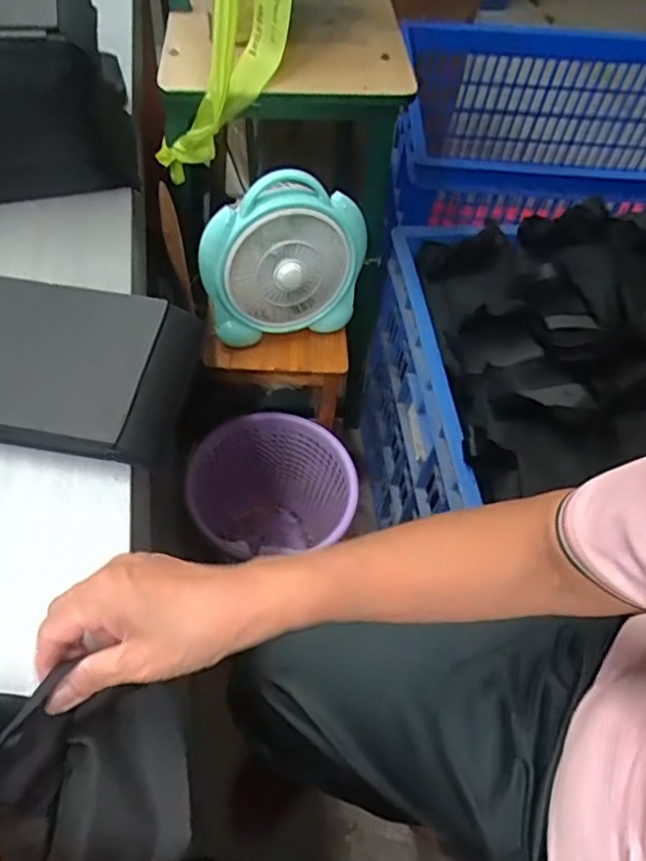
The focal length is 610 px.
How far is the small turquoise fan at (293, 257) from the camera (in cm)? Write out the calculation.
Opposite edges: (284, 168), (284, 334)
Actual size ≈ 23.8 cm
Size in the image = 334 - 168 = 166 px
Distance = focal length · actual size / size in the image = 610 · 23.8 / 166 = 87.5 cm
